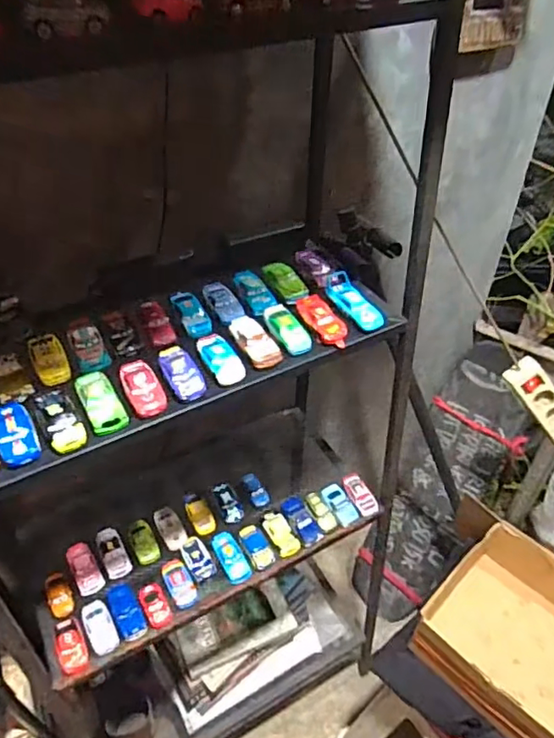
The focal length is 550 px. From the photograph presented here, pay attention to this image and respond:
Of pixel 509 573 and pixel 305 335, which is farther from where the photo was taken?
pixel 509 573

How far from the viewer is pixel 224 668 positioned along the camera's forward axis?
1098 mm

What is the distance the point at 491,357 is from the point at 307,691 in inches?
36.23

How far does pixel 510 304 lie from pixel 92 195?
3.169ft

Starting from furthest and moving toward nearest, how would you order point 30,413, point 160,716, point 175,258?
point 160,716 → point 175,258 → point 30,413

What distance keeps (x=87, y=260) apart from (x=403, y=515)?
107.7 cm

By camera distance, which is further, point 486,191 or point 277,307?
point 486,191

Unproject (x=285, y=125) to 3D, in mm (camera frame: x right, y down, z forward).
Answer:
(12, -338, 764)

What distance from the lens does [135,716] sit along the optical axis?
1.09 meters

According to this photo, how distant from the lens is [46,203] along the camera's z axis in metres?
0.70

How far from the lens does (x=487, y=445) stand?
1.36 meters

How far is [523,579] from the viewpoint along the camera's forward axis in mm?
986

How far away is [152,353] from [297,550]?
42.5 centimetres

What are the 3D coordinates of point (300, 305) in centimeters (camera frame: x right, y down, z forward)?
(3.0, -8.1, 70.2)

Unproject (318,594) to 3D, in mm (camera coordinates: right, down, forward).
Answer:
(94, 515, 1261)

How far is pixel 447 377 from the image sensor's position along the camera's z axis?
137.6cm

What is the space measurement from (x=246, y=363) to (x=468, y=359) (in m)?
0.89

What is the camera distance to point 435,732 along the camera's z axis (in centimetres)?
89.2

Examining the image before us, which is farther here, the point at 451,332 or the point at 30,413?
the point at 451,332

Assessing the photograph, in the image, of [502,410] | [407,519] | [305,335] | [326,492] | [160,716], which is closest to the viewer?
[305,335]

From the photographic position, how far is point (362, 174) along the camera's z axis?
0.90 m

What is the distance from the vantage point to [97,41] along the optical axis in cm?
39.6

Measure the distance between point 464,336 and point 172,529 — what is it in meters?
0.82
